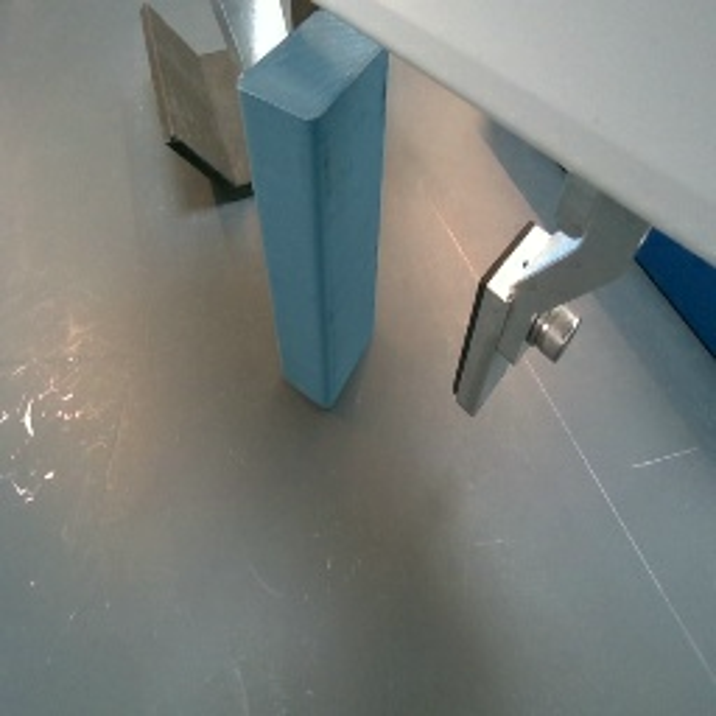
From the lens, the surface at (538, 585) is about 6.0 inches away.
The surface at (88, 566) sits 6.1 inches from the camera.
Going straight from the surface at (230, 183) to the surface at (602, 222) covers 7.8 inches.
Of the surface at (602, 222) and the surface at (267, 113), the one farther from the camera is the surface at (267, 113).
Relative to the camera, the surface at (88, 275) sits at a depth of 8.6 inches.
